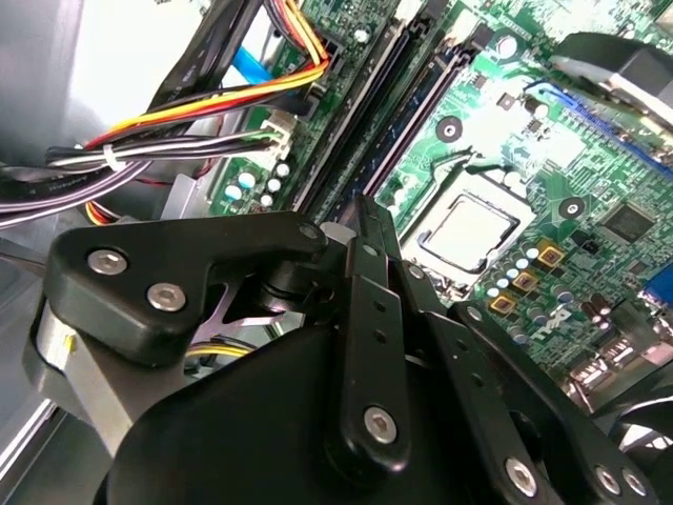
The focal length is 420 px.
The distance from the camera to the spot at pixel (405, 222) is 21.2 cm.
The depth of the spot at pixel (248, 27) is 12.9 cm.
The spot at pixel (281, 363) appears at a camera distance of 7.5 cm.
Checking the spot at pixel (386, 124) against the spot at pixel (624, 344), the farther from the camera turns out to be the spot at pixel (624, 344).
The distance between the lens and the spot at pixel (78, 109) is 20.8 cm.
